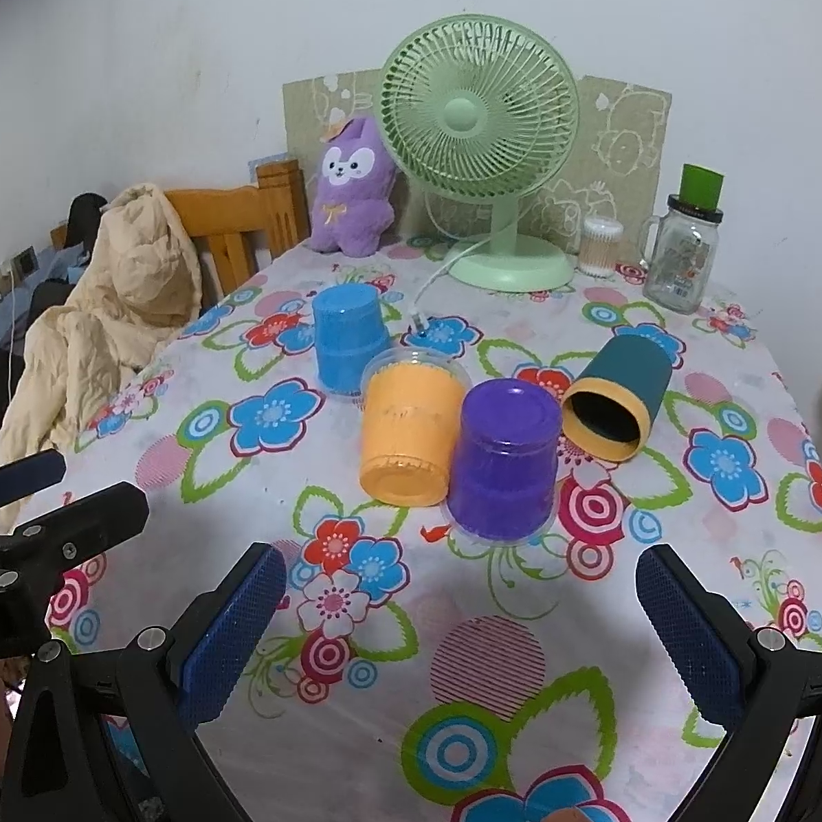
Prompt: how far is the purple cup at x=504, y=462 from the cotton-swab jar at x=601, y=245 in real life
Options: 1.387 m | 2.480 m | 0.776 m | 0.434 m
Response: 0.434 m

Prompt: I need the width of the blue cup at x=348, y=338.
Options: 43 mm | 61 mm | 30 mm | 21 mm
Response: 61 mm

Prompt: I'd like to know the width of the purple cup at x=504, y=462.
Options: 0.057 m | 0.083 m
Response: 0.057 m

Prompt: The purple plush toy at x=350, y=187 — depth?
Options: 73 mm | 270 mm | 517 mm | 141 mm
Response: 517 mm

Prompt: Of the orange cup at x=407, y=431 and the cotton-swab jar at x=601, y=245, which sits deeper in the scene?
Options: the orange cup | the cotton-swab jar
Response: the cotton-swab jar

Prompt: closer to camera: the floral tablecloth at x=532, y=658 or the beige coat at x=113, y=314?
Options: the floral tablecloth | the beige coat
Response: the floral tablecloth

